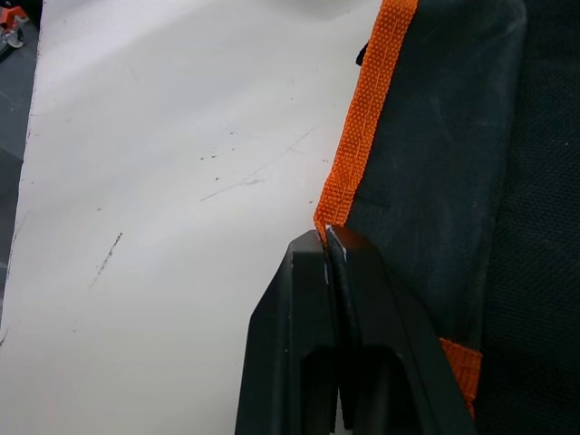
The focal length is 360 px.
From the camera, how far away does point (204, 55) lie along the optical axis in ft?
0.561

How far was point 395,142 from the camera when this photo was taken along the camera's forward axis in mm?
108

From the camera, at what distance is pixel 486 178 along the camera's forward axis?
0.095 metres

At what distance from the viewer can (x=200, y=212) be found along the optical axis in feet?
0.402

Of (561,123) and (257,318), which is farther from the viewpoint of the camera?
(561,123)

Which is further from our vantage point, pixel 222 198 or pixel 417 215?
pixel 222 198

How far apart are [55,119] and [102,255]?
0.097m

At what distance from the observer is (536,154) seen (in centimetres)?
9.4

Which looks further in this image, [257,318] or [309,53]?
[309,53]

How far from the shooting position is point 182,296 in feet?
0.354

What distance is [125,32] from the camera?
0.204m

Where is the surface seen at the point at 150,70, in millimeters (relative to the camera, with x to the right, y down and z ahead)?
(-70, -72, 178)

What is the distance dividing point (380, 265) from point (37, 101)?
208 millimetres

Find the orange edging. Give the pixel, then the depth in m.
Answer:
[362,136], 0.111 m

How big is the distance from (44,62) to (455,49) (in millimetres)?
224

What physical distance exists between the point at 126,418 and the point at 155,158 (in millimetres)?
92

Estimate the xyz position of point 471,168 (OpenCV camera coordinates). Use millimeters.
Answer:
(50, -13, 98)

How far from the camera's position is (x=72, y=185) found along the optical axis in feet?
0.486
